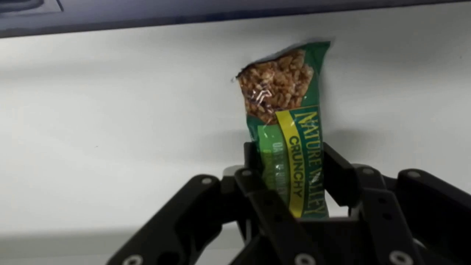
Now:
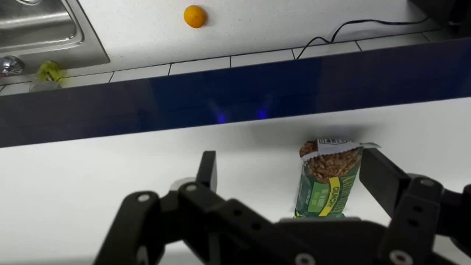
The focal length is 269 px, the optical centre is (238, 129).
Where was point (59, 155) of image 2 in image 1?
out of view
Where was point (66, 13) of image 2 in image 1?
out of view
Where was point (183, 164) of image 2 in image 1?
[77, 99]
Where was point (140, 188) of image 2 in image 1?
[30, 137]
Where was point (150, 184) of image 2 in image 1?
[41, 130]
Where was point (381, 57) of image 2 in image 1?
out of view
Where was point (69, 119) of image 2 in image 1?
out of view
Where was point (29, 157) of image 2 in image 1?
out of view
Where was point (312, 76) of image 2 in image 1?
out of view
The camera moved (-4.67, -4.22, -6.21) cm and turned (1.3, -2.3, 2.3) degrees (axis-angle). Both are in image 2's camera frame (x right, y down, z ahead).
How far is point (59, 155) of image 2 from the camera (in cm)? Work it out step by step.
In image 1: out of view, so can't triangulate
Depth ~ 22.3 cm
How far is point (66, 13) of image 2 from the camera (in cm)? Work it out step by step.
In image 1: out of view, so can't triangulate
Depth ~ 88.9 cm
